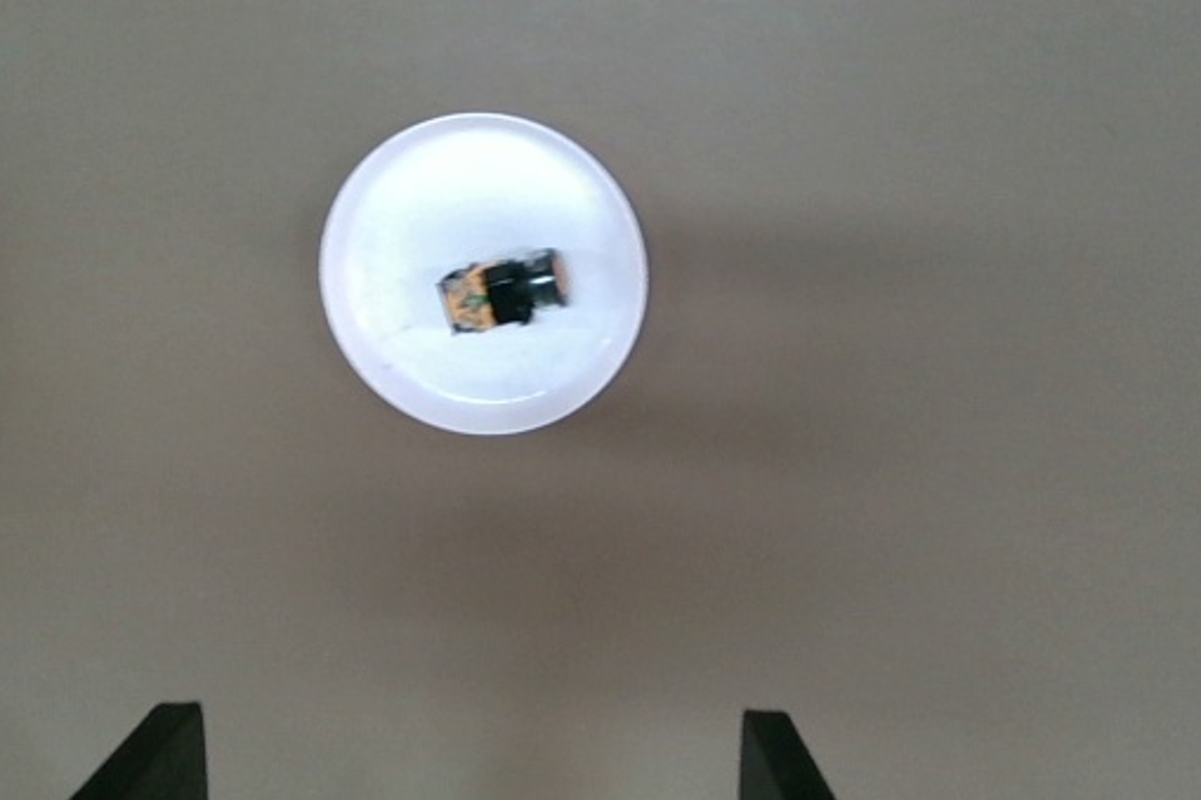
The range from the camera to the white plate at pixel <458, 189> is 52 cm.
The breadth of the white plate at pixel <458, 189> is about 19 cm.
